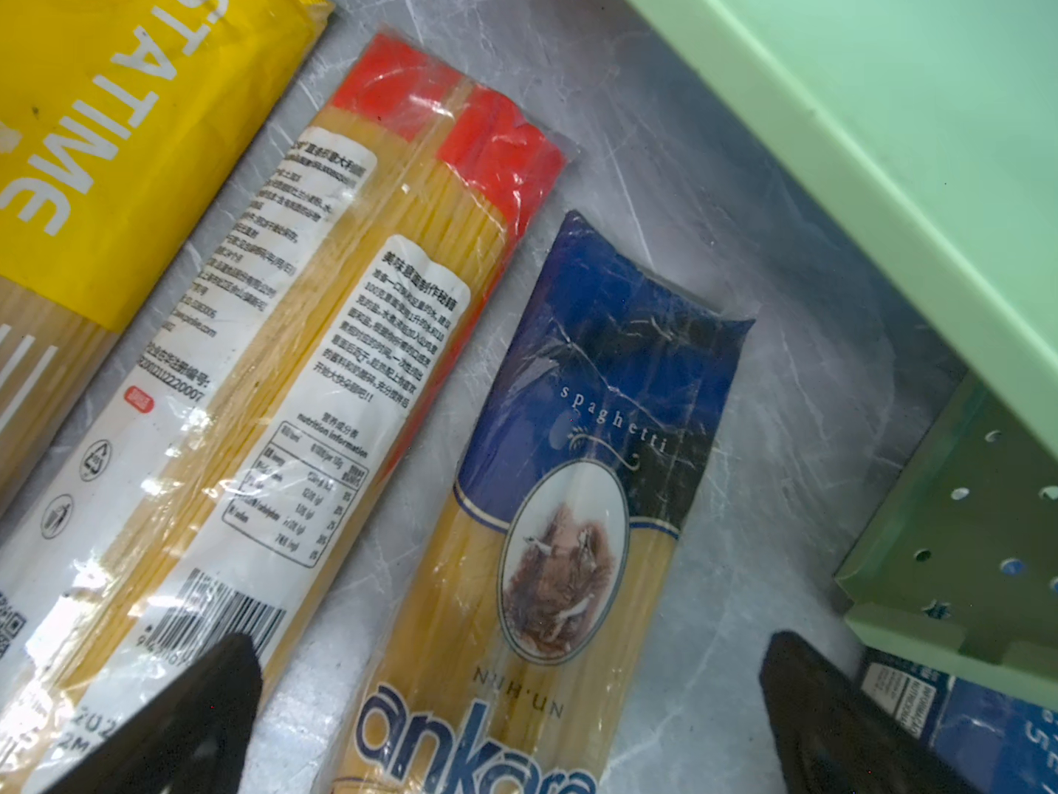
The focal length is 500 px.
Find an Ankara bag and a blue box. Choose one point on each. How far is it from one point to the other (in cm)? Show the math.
Ankara bag: at (592, 405), depth ≈ 16.0 cm
Blue box: at (1008, 743), depth ≈ 15.2 cm
Difference across the image ≈ 15.9 cm
Depth difference = 16.0 - 15.2 = 0.8 cm
Straight-line distance = √(difference across the image² + depth difference²) = √(15.9² + 0.8²) = 15.9 cm
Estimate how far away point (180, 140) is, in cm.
16.3
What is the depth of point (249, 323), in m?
0.145
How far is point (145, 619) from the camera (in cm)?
12.7
